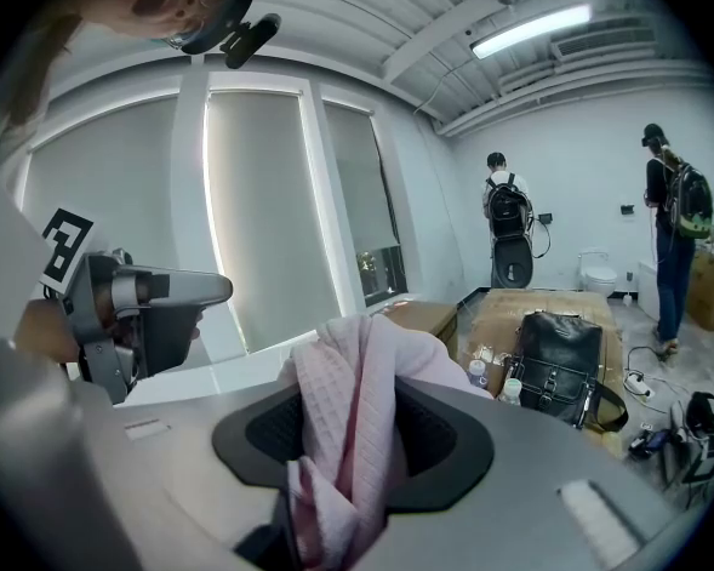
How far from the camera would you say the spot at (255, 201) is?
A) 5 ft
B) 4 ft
B
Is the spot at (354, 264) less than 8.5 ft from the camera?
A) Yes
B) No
A
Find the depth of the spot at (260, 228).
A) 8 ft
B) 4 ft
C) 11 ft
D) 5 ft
B
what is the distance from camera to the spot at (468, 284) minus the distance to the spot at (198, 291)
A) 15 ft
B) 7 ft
B
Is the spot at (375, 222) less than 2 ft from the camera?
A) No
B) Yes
A
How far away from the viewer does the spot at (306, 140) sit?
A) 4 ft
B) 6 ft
A
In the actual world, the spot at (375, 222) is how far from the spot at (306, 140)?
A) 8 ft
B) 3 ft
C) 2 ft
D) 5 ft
B
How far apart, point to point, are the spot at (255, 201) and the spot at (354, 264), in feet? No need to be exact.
3 ft.
